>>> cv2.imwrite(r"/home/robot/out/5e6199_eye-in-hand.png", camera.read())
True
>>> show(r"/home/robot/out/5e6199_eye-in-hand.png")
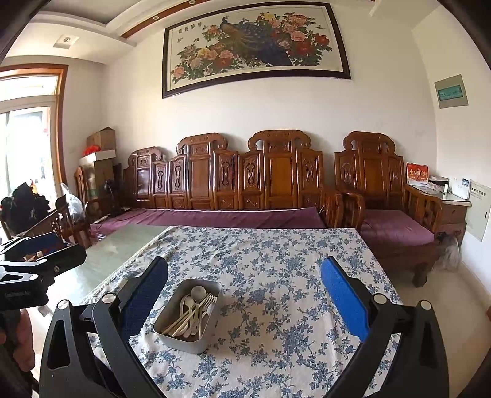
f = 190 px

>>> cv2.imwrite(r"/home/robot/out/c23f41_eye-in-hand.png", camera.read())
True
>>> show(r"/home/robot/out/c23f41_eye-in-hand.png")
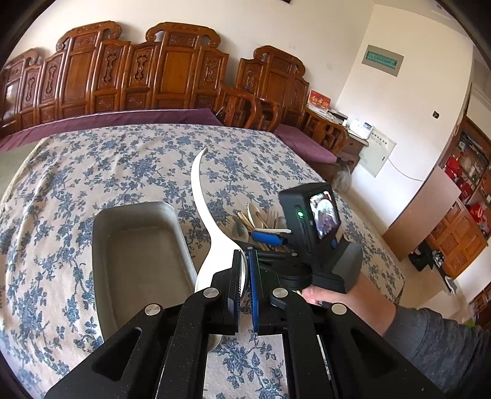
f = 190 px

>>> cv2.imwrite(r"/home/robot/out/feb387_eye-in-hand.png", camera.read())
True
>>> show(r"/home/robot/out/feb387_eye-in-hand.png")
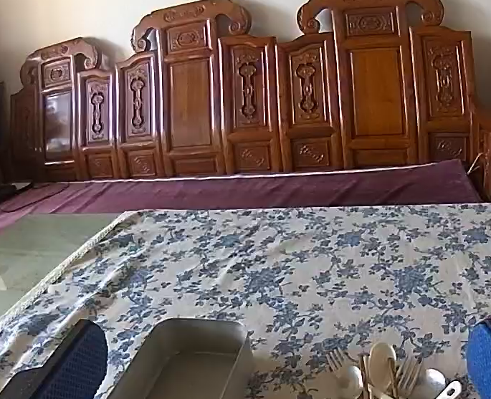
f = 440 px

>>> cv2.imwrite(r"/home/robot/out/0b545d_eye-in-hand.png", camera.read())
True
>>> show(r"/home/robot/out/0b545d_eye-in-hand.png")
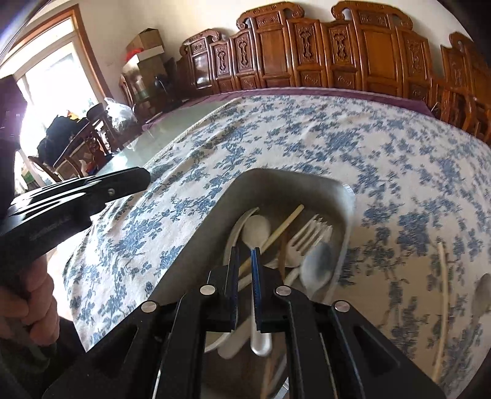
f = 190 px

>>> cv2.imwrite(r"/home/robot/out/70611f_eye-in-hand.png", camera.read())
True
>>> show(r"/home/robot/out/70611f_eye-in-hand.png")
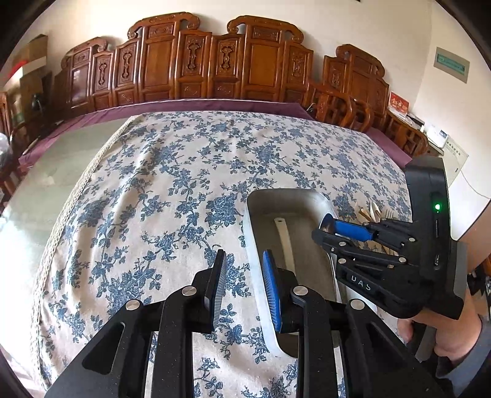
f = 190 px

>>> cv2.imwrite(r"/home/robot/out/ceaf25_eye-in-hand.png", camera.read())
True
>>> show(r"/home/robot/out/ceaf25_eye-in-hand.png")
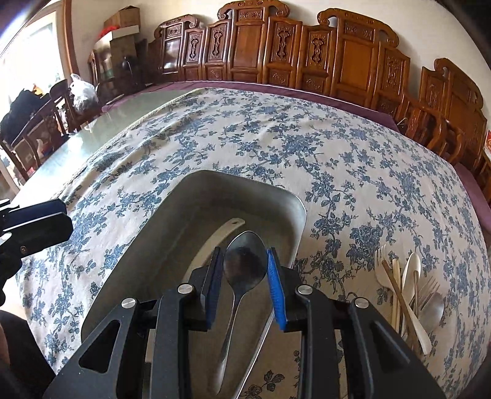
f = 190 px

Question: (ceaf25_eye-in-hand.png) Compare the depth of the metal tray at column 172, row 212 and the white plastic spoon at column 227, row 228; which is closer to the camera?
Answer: The metal tray

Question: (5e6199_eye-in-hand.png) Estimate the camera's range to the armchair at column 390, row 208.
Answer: 4.1 ft

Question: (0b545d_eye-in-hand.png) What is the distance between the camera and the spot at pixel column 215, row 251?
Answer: 0.6 ft

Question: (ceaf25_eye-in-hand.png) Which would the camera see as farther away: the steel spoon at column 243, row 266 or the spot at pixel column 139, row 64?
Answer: The spot at pixel column 139, row 64

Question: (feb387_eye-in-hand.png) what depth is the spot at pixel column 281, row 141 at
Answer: 5.2 ft

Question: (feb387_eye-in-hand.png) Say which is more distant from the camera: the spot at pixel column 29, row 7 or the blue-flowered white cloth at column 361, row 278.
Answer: The spot at pixel column 29, row 7

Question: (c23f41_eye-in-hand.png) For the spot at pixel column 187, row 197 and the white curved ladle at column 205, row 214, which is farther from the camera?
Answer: The spot at pixel column 187, row 197

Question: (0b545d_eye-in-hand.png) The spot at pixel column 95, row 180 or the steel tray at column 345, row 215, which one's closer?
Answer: The spot at pixel column 95, row 180

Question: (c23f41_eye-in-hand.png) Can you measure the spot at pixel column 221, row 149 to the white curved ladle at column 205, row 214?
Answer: 1.4 ft

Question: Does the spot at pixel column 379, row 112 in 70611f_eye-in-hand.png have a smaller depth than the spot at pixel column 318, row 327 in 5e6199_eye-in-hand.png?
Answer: Nope

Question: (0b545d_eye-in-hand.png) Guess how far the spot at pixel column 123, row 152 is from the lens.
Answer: 2.1 ft

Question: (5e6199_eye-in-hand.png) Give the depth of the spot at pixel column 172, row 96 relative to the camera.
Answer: 5.2 ft

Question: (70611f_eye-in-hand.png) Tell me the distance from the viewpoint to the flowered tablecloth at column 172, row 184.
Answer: 1.1 ft

